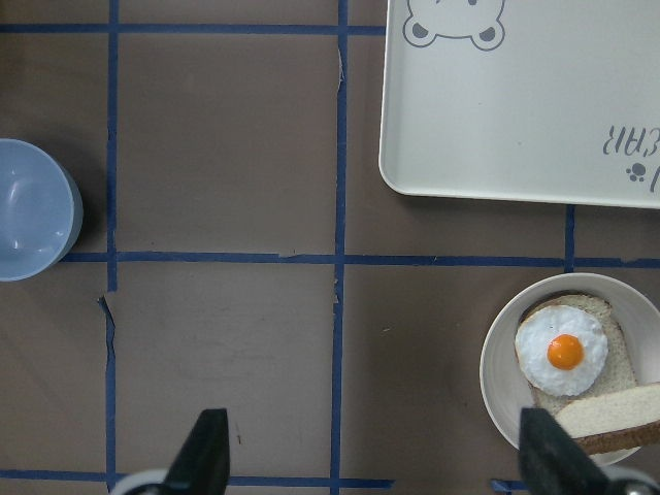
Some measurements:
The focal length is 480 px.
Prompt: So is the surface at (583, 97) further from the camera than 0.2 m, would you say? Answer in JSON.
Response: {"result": true}

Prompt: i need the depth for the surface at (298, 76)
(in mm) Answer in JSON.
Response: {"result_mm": 499}

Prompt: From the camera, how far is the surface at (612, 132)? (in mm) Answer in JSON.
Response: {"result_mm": 497}

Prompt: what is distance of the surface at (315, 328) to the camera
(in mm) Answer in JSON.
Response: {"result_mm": 506}

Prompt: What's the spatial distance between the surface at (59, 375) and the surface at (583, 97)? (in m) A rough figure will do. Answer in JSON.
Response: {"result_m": 0.63}

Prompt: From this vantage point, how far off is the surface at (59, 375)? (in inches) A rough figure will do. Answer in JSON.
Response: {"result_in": 20}

